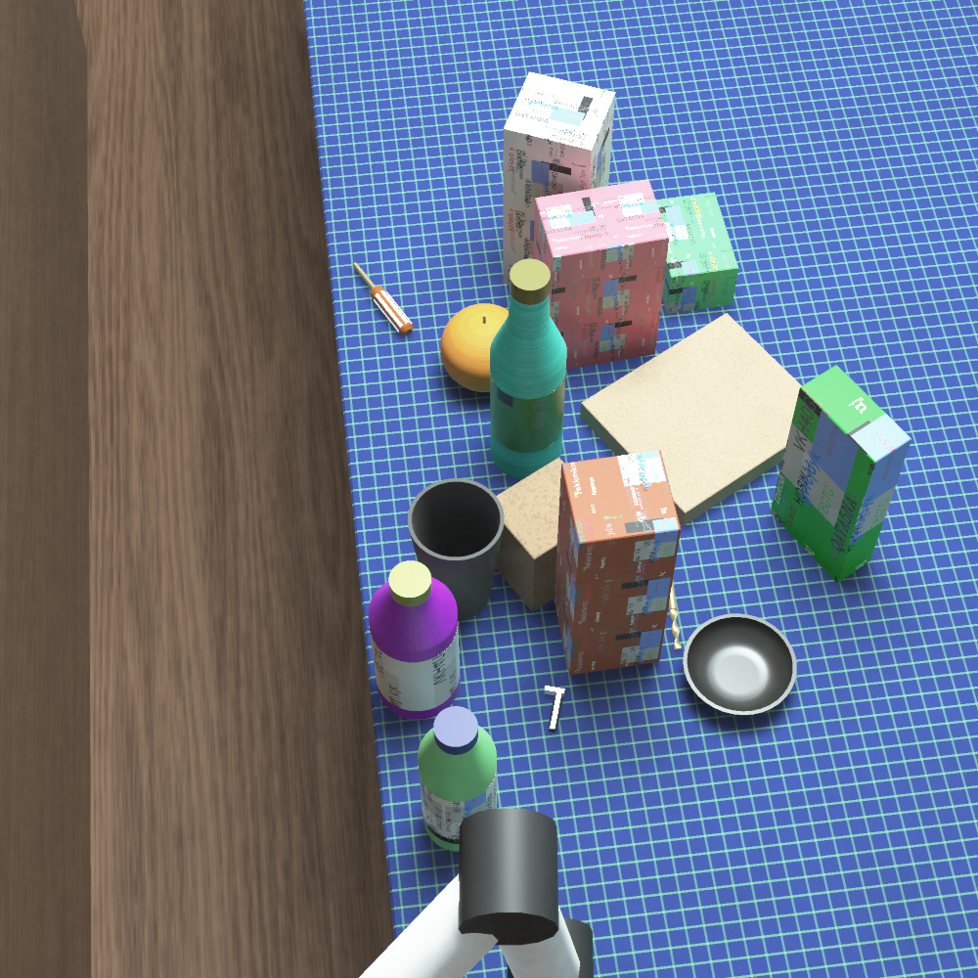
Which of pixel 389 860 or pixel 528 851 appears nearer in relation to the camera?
pixel 528 851

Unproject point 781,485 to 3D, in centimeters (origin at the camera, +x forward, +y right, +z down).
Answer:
(145.1, 23.4, -0.3)

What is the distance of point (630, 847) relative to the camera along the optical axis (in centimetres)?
133.8

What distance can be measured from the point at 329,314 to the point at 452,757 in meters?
1.411

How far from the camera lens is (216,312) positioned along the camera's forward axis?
8.401 feet

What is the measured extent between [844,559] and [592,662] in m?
0.216

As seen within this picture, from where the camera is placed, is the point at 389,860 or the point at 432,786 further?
the point at 389,860

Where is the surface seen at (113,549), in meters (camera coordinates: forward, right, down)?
(2.351, -0.486, 0.078)

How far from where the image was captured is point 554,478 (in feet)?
4.636

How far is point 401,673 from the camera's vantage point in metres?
1.331

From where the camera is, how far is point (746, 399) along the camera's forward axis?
5.015 ft

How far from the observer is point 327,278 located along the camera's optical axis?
8.508 feet

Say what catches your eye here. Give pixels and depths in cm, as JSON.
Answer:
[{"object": "box", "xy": [838, 472], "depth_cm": 136.2}, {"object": "bottle", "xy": [455, 774], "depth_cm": 123.6}]

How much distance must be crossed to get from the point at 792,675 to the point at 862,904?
0.587 feet

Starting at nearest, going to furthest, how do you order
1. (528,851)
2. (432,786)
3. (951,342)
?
(528,851) < (432,786) < (951,342)

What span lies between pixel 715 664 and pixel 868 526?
16.0 centimetres

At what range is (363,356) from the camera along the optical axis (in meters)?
1.583

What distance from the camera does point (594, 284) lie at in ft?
4.858
